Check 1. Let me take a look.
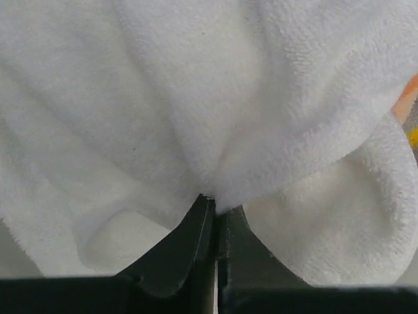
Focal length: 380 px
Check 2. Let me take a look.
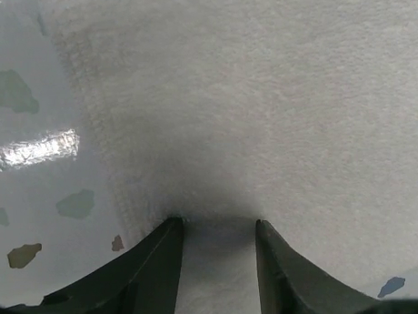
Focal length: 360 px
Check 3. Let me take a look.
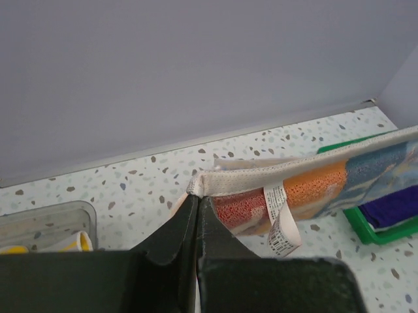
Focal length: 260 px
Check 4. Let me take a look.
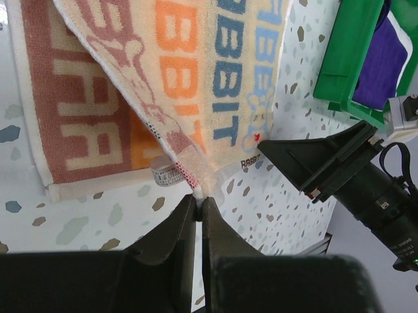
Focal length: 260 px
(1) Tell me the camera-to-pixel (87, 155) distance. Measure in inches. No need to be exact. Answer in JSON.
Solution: {"value_in": 7}
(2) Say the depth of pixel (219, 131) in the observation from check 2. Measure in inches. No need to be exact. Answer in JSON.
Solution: {"value_in": 6}
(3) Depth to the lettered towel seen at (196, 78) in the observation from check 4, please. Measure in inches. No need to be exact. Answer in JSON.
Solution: {"value_in": 9}
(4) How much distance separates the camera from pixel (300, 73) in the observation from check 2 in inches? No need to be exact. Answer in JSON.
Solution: {"value_in": 5}
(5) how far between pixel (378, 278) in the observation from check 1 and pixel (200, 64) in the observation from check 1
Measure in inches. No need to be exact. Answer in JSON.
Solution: {"value_in": 4}
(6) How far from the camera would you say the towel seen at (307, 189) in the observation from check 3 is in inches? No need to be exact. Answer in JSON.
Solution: {"value_in": 7}
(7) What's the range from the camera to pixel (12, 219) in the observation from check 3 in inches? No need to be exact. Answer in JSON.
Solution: {"value_in": 19}
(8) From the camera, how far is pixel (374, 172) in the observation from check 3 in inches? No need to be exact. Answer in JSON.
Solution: {"value_in": 8}
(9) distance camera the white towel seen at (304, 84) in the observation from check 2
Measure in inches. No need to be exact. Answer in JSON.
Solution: {"value_in": 5}
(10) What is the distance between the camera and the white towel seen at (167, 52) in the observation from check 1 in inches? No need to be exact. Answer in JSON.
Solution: {"value_in": 5}
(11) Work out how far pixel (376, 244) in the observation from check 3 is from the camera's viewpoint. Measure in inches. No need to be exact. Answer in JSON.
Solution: {"value_in": 22}
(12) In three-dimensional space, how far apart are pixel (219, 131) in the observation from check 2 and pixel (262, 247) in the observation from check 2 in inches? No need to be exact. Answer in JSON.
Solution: {"value_in": 2}
